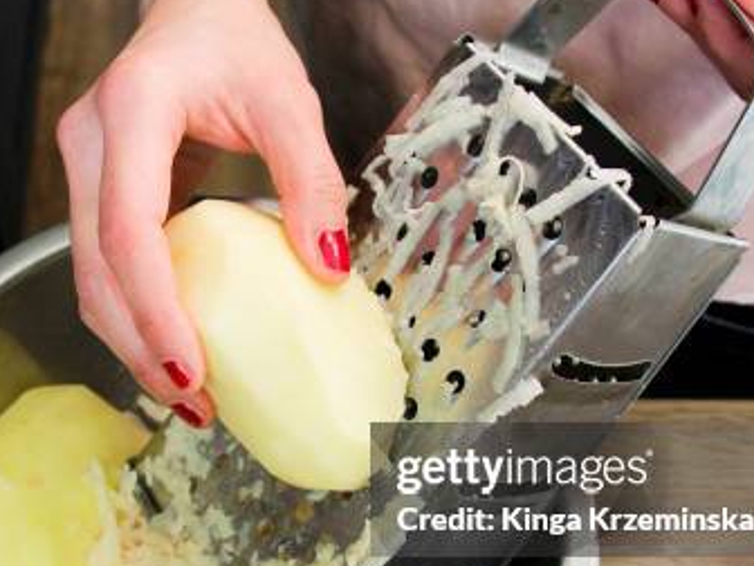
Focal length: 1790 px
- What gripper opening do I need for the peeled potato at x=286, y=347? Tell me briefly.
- 5cm, roughly.
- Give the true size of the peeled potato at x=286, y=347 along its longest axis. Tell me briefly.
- Looks like 9cm.
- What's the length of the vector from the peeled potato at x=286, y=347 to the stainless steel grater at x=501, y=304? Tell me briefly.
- About 6cm.
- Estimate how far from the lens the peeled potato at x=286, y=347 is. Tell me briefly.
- Roughly 49cm from the viewpoint.
